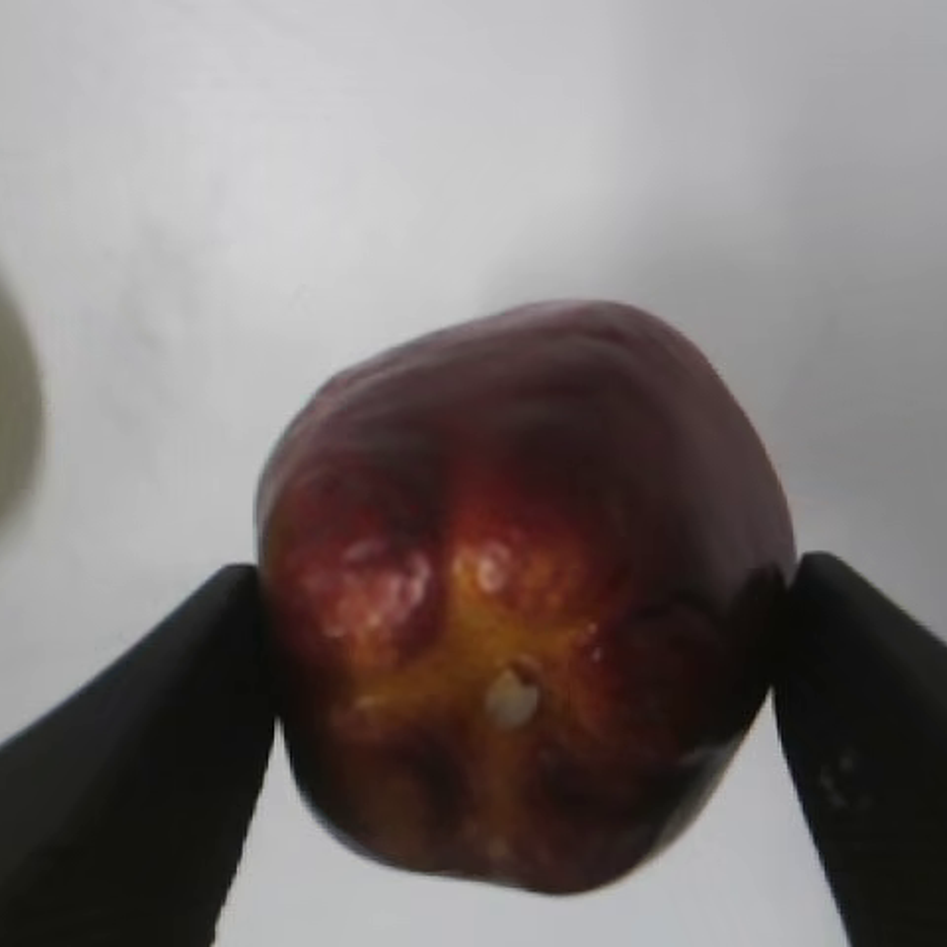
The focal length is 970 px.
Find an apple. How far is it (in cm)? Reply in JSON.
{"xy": [525, 541], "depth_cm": 9.4}
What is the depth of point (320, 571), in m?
0.096
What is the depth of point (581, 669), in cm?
9.4
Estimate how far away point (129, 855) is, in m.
0.079
